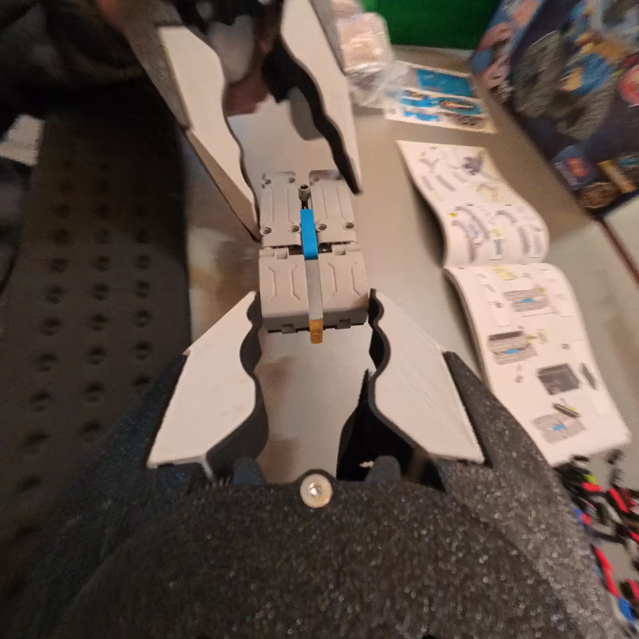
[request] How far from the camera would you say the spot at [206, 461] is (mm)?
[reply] 61 mm
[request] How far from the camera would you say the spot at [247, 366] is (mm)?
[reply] 90 mm
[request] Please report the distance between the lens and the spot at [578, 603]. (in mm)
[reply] 42 mm
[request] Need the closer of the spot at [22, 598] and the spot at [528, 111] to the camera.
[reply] the spot at [22, 598]
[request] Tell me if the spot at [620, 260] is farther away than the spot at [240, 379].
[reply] yes
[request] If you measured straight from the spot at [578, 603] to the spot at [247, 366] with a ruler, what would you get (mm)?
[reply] 86 mm
